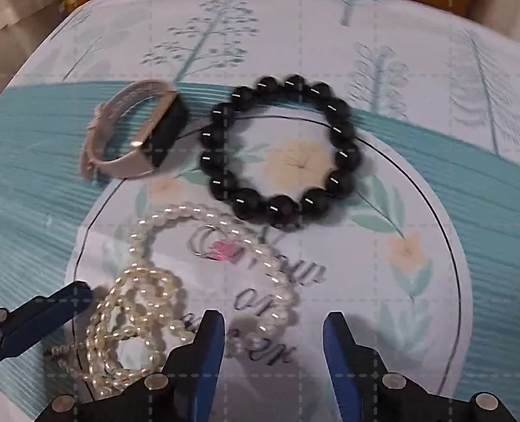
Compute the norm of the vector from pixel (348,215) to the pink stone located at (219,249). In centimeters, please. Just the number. 5.9
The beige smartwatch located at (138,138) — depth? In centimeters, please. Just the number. 15.0
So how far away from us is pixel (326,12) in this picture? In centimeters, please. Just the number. 20.8
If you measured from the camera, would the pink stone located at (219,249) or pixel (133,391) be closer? pixel (133,391)
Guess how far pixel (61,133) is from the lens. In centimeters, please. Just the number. 18.3
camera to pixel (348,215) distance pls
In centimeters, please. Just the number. 13.9
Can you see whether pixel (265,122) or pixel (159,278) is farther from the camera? pixel (265,122)
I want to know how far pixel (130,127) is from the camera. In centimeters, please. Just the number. 17.5
